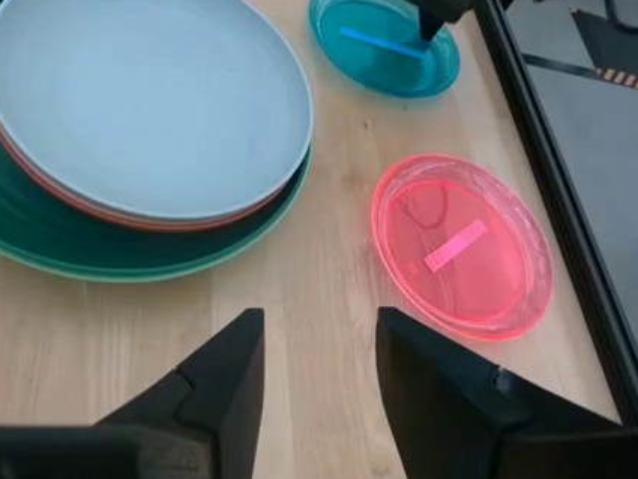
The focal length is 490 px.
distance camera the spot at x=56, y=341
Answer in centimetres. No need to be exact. About 25 cm.
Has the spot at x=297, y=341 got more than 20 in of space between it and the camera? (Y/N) N.
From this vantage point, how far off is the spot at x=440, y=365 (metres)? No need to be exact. About 0.08 m.
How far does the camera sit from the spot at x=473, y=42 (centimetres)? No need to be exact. About 53 cm.
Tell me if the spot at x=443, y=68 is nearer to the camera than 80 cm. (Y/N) Y.
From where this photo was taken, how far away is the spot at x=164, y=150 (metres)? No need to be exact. About 0.28 m.
